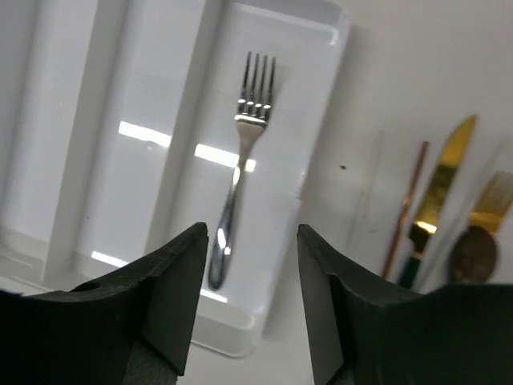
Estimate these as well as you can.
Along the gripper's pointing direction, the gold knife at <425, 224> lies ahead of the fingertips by 0.058 m.
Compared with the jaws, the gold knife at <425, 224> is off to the right.
